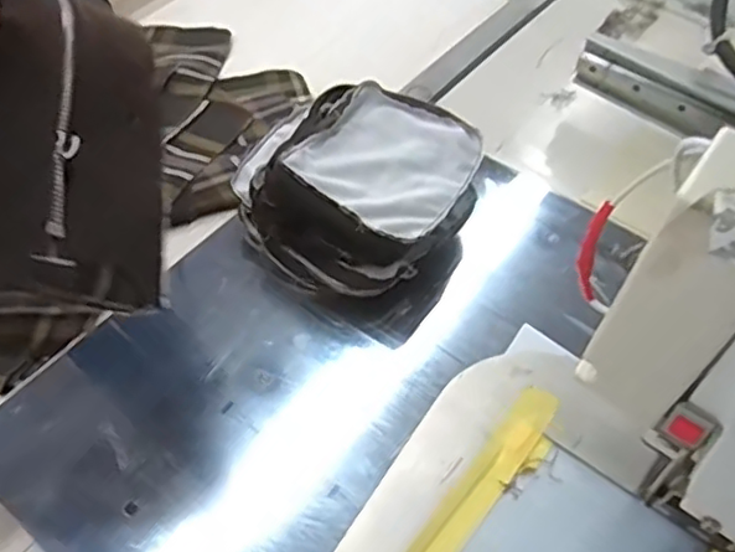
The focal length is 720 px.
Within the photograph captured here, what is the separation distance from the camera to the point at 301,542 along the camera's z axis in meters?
0.42

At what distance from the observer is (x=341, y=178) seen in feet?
1.68

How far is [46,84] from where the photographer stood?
1.095ft

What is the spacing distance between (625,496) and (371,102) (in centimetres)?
32.7

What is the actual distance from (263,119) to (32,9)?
13.83 inches

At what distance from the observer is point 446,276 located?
55.2 cm

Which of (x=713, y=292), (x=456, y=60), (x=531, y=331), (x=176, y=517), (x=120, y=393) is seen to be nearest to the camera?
(x=713, y=292)

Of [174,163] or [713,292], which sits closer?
[713,292]

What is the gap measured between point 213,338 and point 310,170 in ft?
0.45

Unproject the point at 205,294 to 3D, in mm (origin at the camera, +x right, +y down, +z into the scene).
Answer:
(-121, 14, 526)

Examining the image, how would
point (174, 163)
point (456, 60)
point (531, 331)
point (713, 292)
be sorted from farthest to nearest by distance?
point (456, 60) > point (174, 163) > point (531, 331) > point (713, 292)

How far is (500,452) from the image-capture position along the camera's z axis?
18.09 inches

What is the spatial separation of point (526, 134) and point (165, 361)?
1.261ft

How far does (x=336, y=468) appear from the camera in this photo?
0.45m

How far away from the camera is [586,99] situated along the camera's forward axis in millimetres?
681

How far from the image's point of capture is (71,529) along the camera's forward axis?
0.43 m

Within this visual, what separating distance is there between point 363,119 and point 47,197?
0.28 meters

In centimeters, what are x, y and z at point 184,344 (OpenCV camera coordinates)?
(-13.0, 4.9, 50.0)

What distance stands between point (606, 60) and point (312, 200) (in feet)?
1.00

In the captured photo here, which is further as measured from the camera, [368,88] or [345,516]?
[368,88]

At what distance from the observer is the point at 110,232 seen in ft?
1.12

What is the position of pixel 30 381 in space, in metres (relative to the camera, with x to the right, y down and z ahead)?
(-0.235, 0.073, 0.484)

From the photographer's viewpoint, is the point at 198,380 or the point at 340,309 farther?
the point at 340,309
